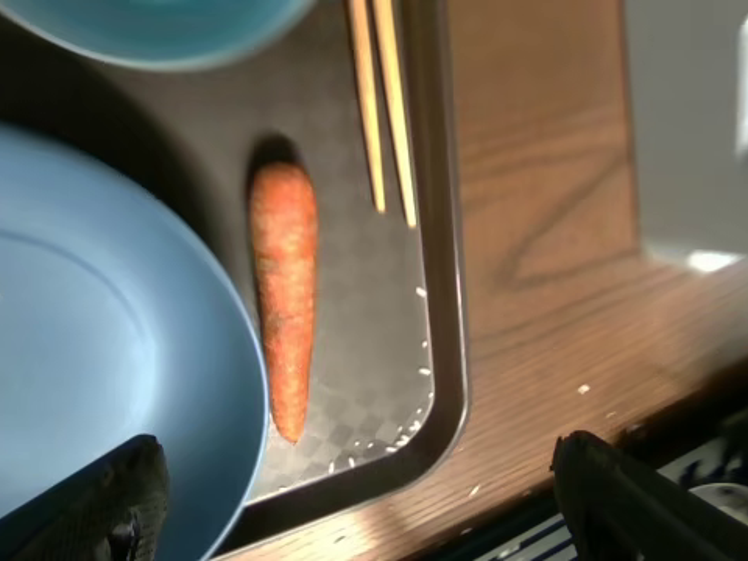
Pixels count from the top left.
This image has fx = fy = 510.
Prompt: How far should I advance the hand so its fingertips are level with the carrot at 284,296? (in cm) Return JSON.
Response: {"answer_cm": 11.8}

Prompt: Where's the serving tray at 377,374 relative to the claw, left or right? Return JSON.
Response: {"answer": "right"}

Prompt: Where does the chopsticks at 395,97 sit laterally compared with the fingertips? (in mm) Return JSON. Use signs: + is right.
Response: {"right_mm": 16}

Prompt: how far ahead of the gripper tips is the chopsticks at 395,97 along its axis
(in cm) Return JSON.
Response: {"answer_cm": 15.9}

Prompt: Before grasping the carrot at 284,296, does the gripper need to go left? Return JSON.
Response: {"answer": true}

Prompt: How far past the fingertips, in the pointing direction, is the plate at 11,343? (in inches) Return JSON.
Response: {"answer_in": 3.7}

